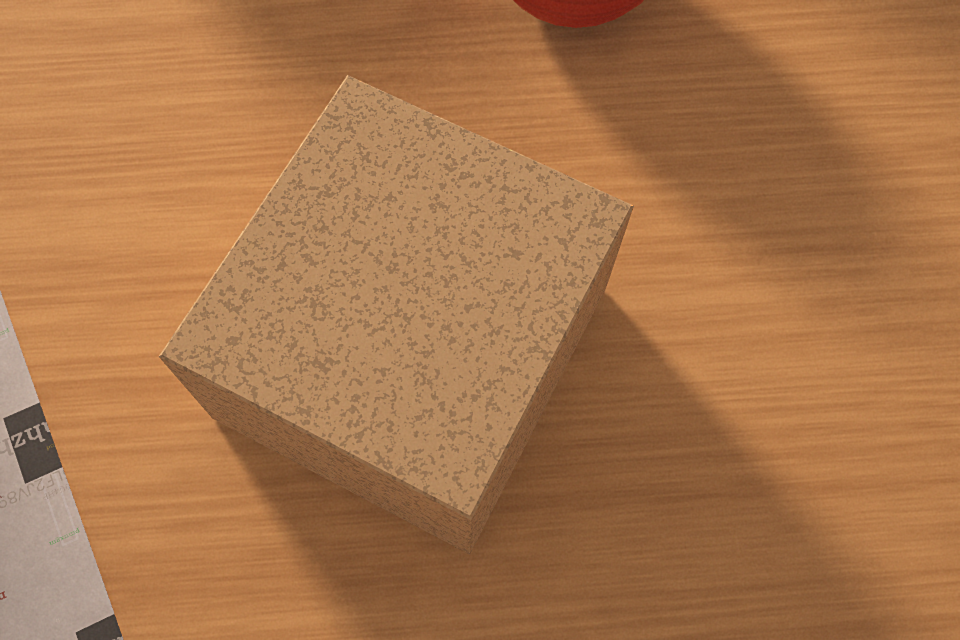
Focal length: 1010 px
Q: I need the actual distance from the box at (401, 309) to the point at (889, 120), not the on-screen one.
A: Roughly 8.9 in
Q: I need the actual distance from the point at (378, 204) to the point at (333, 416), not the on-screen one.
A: Roughly 2.6 in
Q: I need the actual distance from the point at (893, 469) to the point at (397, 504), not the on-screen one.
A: Roughly 6.7 in
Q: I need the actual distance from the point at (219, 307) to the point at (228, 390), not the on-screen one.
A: Roughly 1.0 in
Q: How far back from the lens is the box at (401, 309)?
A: Roughly 11.5 in
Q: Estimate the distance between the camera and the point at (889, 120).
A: Roughly 15.7 in
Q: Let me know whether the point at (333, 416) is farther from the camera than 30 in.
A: No
